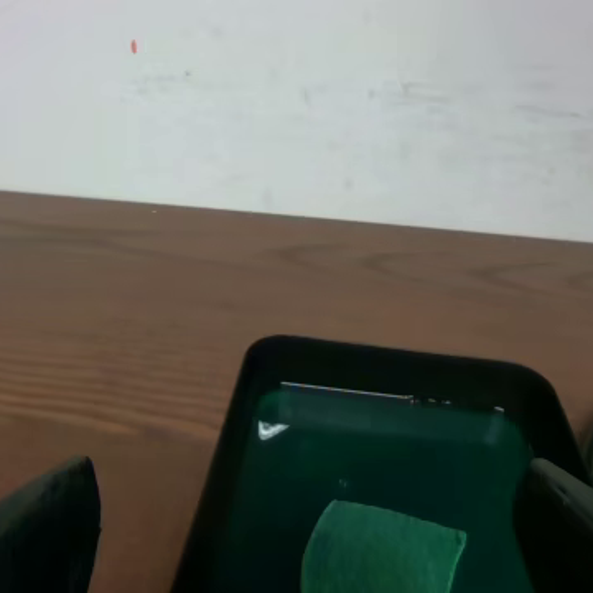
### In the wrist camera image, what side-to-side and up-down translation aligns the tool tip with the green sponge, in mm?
right by 32 and down by 130

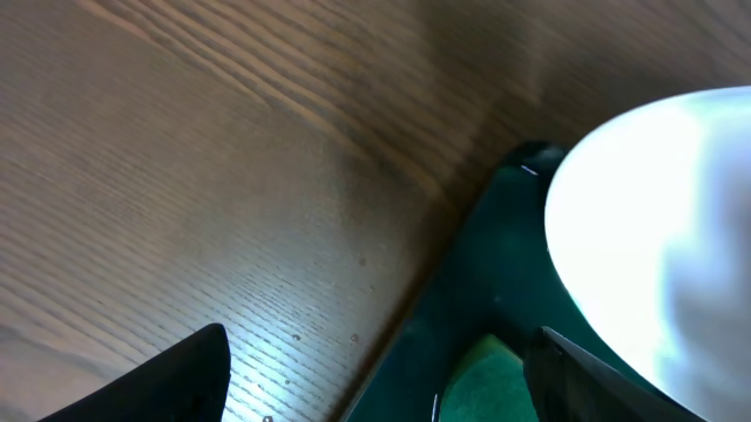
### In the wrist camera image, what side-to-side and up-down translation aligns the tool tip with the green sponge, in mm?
right by 63 and down by 118

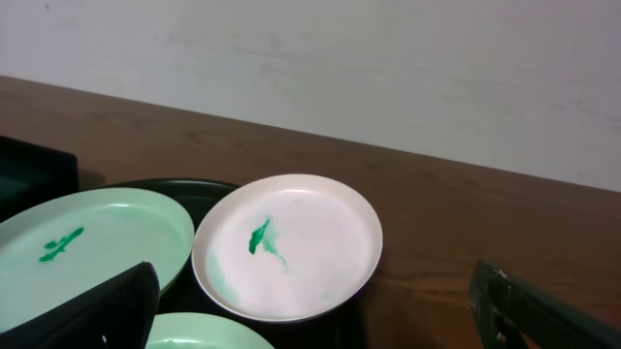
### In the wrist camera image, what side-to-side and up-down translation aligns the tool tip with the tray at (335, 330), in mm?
right by 22 and down by 155

